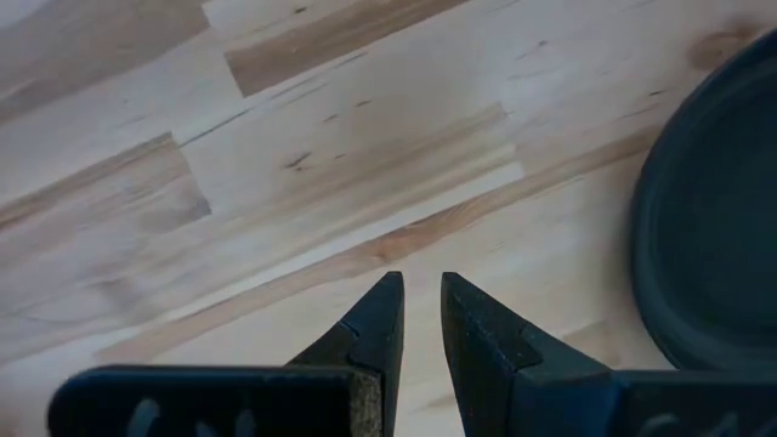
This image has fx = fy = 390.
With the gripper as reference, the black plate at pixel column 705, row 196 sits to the right.
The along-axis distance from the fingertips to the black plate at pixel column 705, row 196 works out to 10 centimeters.
